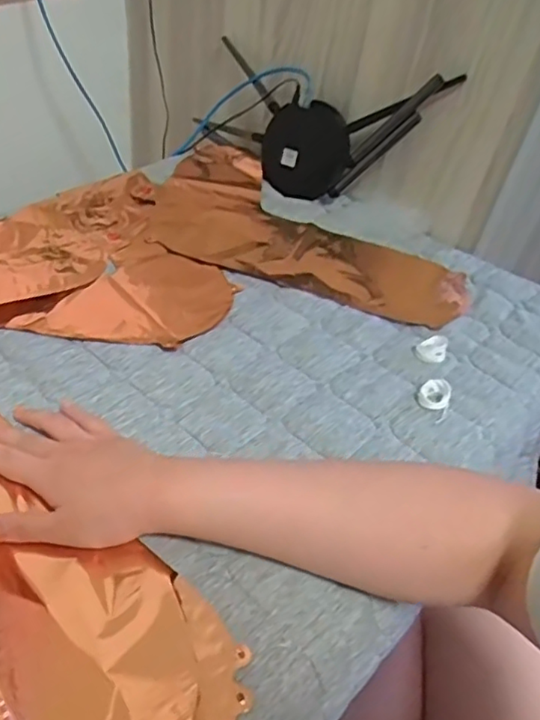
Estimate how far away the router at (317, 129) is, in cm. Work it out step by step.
Opposite edges: (222, 38), (467, 77)
Physical span ≈ 31.1 cm
Apparent span = √((467 − 222)² + (77 − 38)²) = 248 px
Focal length ≈ 600 px
Distance = focal length × physical span ÷ apparent span = 600 × 31.1 ÷ 248 = 75.2 cm
